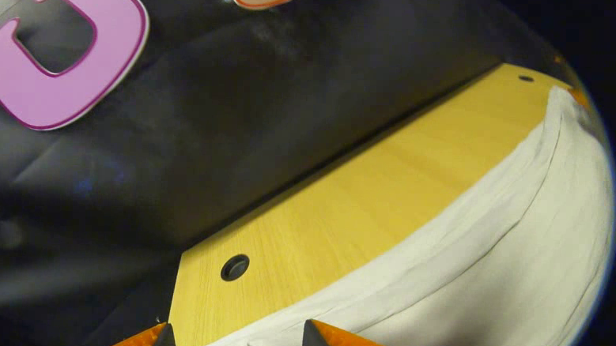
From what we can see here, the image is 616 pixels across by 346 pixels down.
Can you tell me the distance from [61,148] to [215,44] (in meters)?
0.36

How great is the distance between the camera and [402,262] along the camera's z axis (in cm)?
23.8

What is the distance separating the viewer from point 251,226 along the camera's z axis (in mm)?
467

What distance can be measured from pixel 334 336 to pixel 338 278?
16.2cm

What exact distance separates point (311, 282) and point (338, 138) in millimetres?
345

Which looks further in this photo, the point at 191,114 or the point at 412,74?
the point at 412,74

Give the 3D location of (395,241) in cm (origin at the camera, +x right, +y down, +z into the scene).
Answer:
(10.7, 8.3, 27.5)

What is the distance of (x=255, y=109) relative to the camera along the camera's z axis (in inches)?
18.13

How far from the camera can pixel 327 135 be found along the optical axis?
0.52 meters

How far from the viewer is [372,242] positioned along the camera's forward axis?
292mm

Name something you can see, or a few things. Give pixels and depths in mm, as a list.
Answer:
- pale wooden table (333, 212): 385 mm

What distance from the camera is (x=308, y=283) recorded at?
27.7 cm

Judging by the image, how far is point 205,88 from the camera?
1.332ft

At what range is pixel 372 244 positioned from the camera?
290mm

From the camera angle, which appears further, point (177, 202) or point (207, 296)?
point (177, 202)

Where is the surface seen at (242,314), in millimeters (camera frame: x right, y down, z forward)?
(-75, 204, 269)

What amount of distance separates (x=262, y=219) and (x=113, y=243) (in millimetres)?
338
